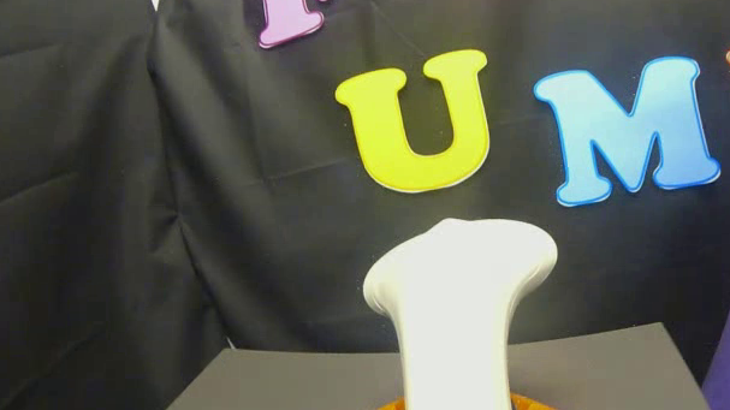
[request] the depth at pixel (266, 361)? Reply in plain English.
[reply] About 42.1 cm from the camera.
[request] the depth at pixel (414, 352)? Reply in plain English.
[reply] About 12.4 cm from the camera.
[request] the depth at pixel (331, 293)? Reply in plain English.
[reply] About 87.4 cm from the camera.
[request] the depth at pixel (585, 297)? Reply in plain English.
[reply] About 72.7 cm from the camera.
